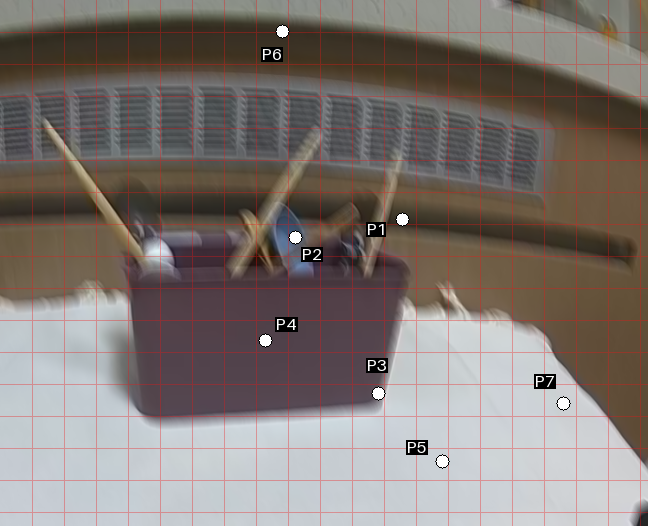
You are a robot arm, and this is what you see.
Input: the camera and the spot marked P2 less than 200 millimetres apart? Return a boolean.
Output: false
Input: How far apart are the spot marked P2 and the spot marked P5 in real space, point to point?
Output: 187 millimetres
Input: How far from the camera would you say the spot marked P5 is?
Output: 325 millimetres
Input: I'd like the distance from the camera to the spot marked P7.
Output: 418 millimetres
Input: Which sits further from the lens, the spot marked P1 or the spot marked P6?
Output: the spot marked P1
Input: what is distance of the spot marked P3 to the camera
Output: 376 millimetres
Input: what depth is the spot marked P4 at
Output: 329 millimetres
